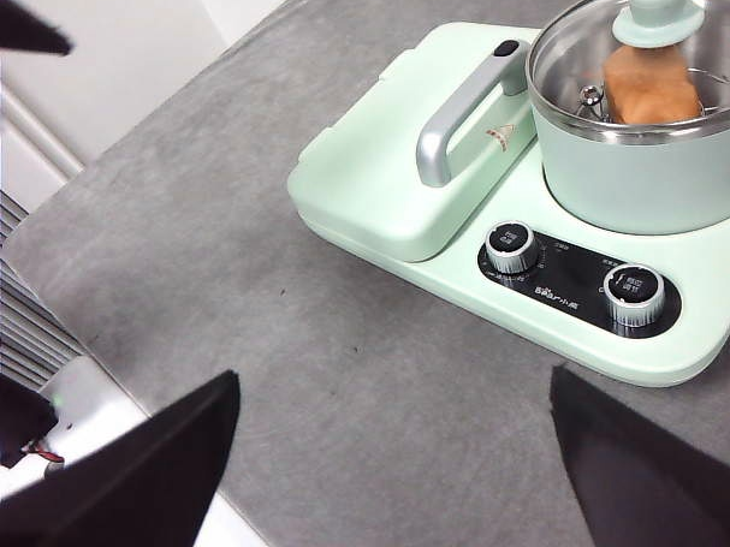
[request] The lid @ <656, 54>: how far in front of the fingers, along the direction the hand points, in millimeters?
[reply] 243
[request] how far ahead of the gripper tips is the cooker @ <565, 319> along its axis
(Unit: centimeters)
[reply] 20.0
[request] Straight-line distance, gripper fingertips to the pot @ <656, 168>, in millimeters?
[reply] 254
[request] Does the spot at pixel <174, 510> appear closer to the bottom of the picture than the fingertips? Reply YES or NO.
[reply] YES
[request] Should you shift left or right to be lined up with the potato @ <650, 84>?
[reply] right
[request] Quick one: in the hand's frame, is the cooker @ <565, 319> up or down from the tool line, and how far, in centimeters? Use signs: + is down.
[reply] +8.8
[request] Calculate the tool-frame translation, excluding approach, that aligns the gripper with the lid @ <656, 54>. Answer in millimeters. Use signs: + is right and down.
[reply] (+156, -67)
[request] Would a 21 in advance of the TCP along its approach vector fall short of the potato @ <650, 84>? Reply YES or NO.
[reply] NO
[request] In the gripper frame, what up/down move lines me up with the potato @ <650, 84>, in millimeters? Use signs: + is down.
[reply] -50
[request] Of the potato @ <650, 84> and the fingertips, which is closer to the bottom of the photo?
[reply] the fingertips
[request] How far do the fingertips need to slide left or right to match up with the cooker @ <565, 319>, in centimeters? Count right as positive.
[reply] +10.7
